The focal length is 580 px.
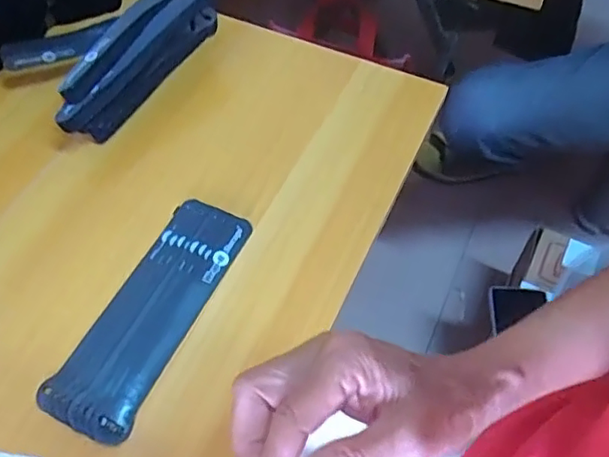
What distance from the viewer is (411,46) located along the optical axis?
128.4cm

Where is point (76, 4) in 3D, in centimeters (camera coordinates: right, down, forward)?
(-25.1, -24.7, 62.5)

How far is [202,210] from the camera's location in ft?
1.631

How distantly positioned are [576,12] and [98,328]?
1.011 metres

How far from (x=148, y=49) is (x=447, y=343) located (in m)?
0.687

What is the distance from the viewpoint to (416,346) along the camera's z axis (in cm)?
96.5

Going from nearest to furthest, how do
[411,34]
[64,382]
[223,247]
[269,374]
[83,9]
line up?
1. [269,374]
2. [64,382]
3. [223,247]
4. [83,9]
5. [411,34]

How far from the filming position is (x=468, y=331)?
97.8 cm

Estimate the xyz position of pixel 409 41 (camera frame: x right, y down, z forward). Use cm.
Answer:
(23.3, -41.5, 127.7)

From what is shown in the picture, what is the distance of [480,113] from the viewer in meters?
0.718

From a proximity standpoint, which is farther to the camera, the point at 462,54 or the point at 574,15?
the point at 462,54

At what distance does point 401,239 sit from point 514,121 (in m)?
0.363

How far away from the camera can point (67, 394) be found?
1.337 ft

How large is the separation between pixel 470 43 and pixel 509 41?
0.360 feet

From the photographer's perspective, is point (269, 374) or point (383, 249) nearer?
point (269, 374)

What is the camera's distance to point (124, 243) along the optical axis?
1.697ft

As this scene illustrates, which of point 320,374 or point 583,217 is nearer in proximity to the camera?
point 320,374

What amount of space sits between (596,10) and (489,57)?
0.222 m

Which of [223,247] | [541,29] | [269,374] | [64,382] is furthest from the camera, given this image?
[541,29]

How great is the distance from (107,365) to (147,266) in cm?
8.6

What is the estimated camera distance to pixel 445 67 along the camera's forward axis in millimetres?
1319

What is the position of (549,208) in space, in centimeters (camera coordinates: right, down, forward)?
(45.0, -3.7, 106.8)

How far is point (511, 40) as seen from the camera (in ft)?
3.790
